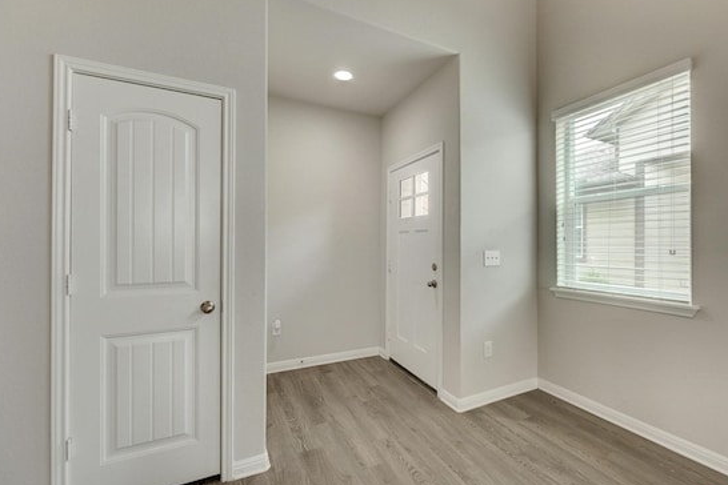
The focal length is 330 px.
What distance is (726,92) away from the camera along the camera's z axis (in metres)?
1.65

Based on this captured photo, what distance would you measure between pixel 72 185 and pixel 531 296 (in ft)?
10.1

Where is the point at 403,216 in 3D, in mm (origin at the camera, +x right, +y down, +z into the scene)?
(412, -260, 3307)

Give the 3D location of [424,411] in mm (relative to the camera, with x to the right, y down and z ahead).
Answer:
(468, 1267, 2463)

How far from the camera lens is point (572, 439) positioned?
204cm

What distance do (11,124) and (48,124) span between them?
0.38ft

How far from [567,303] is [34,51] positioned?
344 cm

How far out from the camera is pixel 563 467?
1.79 m

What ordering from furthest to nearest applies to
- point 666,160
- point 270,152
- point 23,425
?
point 270,152, point 666,160, point 23,425

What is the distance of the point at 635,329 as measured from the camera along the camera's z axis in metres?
2.07

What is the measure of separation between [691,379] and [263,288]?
2.53 meters

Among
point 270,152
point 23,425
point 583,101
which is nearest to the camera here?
point 23,425

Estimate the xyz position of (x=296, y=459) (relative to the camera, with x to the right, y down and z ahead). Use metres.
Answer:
(-0.38, 1.26, 1.97)

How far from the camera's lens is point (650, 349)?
1992 mm

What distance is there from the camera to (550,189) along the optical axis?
105 inches

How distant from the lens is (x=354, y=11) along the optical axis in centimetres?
214

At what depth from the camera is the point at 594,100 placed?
230 cm

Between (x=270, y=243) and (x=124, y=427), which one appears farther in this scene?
(x=270, y=243)

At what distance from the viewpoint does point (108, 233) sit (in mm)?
1653

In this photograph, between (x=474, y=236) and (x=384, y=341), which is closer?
(x=474, y=236)

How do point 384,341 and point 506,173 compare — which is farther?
point 384,341

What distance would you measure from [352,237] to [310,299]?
79cm

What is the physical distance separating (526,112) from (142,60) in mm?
2665
